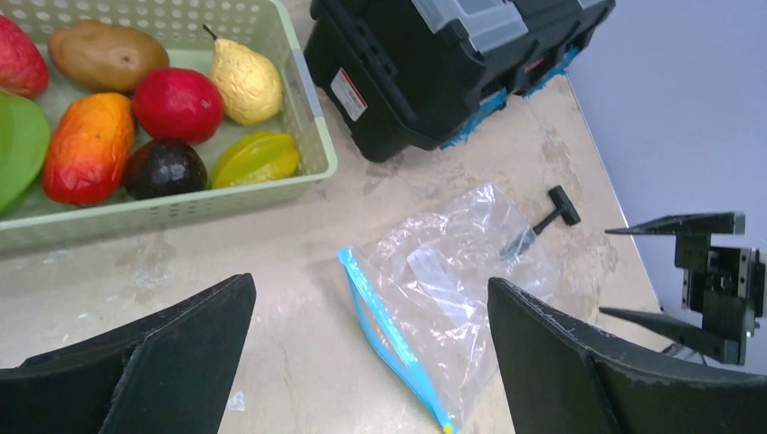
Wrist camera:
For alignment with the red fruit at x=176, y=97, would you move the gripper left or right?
left
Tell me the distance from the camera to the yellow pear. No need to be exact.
approx. 38 cm
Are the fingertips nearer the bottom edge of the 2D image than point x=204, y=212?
yes
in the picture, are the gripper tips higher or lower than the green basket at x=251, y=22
lower
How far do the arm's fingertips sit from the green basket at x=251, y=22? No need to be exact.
approx. 39 cm
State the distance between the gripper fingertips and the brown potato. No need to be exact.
approx. 35 cm
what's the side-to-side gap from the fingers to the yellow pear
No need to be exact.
left: 13 cm
